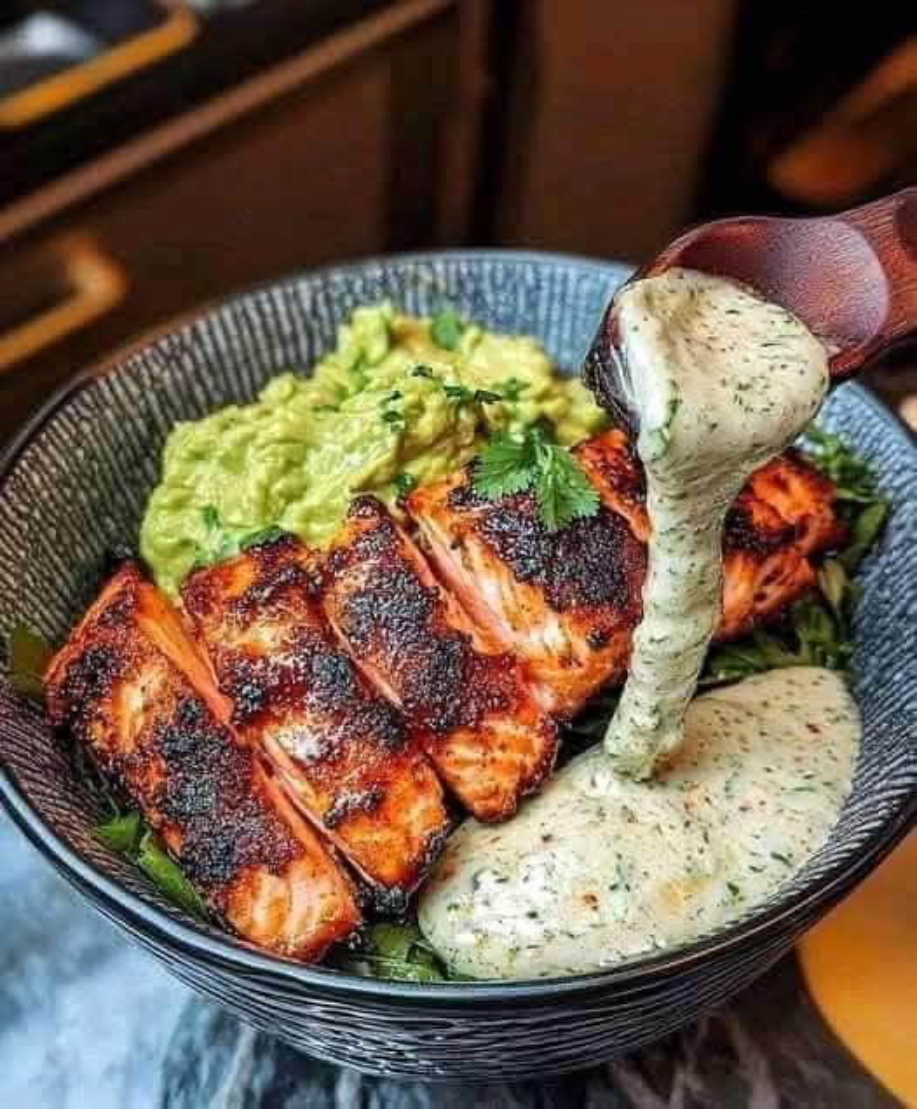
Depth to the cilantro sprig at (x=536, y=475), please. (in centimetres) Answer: 48.2 cm or so.
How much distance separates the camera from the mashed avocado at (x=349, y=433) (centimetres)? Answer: Somewhere near 50.0 cm.
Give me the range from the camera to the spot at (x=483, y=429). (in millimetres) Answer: I'd estimate 509 mm.
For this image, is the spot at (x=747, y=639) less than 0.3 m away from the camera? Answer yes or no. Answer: No
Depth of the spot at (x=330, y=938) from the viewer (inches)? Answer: Roughly 17.4 in from the viewpoint.
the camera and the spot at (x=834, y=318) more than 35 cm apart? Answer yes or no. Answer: Yes
